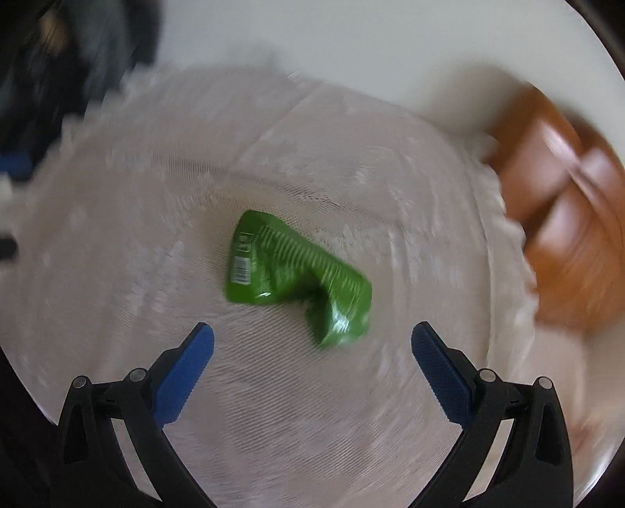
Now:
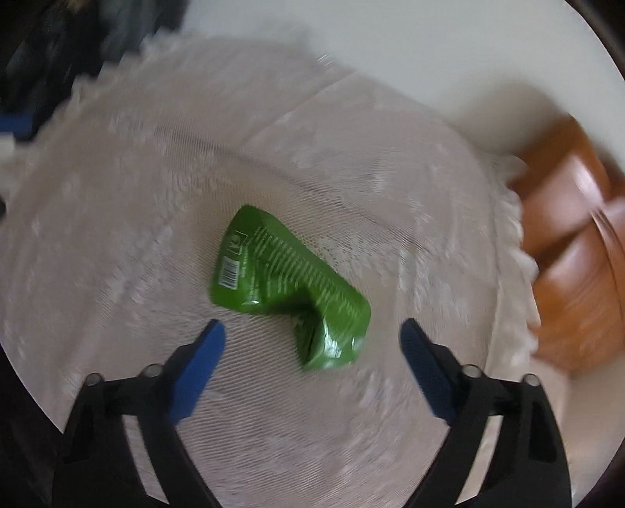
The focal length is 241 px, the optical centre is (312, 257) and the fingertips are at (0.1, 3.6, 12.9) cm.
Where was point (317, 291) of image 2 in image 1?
[321, 271]
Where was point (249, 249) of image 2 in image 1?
[256, 245]
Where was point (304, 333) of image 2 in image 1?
[315, 315]
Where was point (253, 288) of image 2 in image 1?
[264, 280]
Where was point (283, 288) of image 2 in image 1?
[290, 275]
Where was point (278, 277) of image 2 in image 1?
[285, 264]
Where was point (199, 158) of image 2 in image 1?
[197, 179]
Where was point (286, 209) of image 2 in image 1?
[282, 212]
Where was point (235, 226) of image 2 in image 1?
[241, 229]
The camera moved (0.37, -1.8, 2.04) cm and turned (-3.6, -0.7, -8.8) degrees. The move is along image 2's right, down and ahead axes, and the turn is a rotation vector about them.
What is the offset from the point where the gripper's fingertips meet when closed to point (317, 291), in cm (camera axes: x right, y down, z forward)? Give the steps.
In image 1: (321, 271)
Lens distortion: small
Corrected for the turn = (321, 271) rotated by (3.6, 0.7, 8.8) degrees = (323, 257)
Shift in y = 257 - 291 = -34 px
Pixels from centre = 257 - 257 = 0 px
Depth = (focal length × move down - pixels from centre × move ahead) / shift = (241 × (-1.8) - 0 × 2.04) / (-34) = (-433.8 - 0) / (-34) = -433.8 / (-34) = 12.8 cm
Right of the camera = (x - centre x) × depth / focal length = (317 - 312) × 12.8 / 241 = 0.3 cm
Down from the camera = (y - centre y) × depth / focal length = (291 - 257) × 12.8 / 241 = 1.8 cm
Offset = (right, down, depth) - fingertips = (0.3, 1.8, 12.8) - (0.1, 3.6, 12.9) = (0.2, -1.8, -0.1) cm
Between the fingers? maybe
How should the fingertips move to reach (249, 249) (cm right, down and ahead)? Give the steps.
In image 1: (256, 245)
Lens distortion: small
Corrected for the turn = (256, 245) rotated by (3.6, 0.7, 8.8) degrees = (262, 222)
Shift in y = 222 - 249 = -27 px
Pixels from centre = 222 - 257 = -35 px
Depth = (focal length × move down - pixels from centre × move ahead) / shift = (241 × (-1.8) - (-35) × 2.04) / (-27) = (-433.8 - (-71.4)) / (-27) = -362.4 / (-27) = 13.4 cm
Right of the camera = (x - centre x) × depth / focal length = (249 - 312) × 13.4 / 241 = -3.5 cm
Down from the camera = (y - centre y) × depth / focal length = (249 - 257) × 13.4 / 241 = -0.4 cm
Offset = (right, down, depth) - fingertips = (-3.5, -0.4, 13.4) - (0.1, 3.6, 12.9) = (-3.6, -4.0, 0.5) cm
Between the fingers? no
